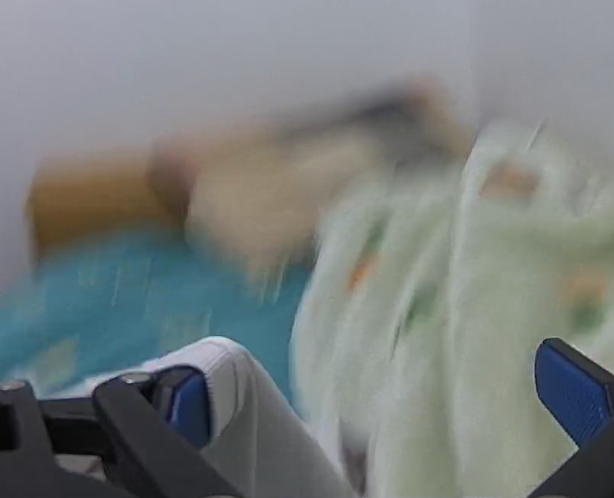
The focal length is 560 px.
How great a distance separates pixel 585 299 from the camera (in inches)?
14.24

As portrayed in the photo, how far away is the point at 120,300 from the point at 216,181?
0.315m

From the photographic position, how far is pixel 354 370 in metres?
0.471

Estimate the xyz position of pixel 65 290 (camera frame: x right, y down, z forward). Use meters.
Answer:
(-0.418, 0.075, 0.918)

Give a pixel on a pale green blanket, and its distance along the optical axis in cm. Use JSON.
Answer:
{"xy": [533, 290], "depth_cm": 36.4}

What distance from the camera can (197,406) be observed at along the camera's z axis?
108mm

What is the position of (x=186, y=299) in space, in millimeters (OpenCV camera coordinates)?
(-187, 78, 865)

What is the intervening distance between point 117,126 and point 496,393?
116.1cm

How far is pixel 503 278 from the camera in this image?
14.73 inches

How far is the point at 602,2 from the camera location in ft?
2.609

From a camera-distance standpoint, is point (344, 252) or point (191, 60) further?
point (191, 60)

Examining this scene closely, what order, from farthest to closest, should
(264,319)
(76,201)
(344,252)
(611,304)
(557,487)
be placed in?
1. (76,201)
2. (264,319)
3. (344,252)
4. (611,304)
5. (557,487)

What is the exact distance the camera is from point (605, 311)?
0.346 metres

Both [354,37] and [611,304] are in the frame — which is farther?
[354,37]

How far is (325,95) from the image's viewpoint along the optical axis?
1.295 m

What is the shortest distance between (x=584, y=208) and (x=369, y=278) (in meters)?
0.209

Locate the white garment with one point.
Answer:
(257, 412)

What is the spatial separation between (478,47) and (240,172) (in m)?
0.673

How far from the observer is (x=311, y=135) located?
1.156 metres
